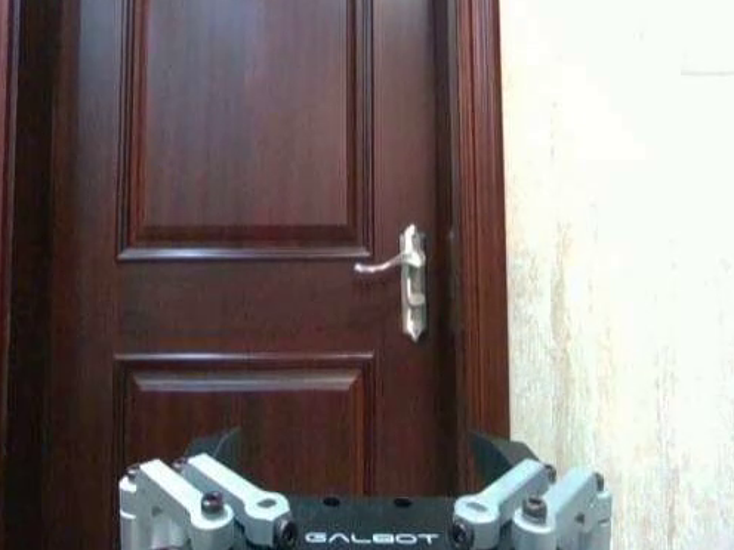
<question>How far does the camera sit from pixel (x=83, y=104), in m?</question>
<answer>About 0.789 m.</answer>
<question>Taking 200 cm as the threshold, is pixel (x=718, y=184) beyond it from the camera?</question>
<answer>No.</answer>
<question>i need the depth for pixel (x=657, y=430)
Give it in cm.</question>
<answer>About 73.4 cm.</answer>
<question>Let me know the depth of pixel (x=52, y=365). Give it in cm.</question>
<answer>About 75.0 cm.</answer>
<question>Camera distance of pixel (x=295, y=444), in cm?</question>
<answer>About 78.3 cm.</answer>
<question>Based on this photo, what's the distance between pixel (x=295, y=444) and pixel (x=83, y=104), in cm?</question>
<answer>About 56.4 cm.</answer>
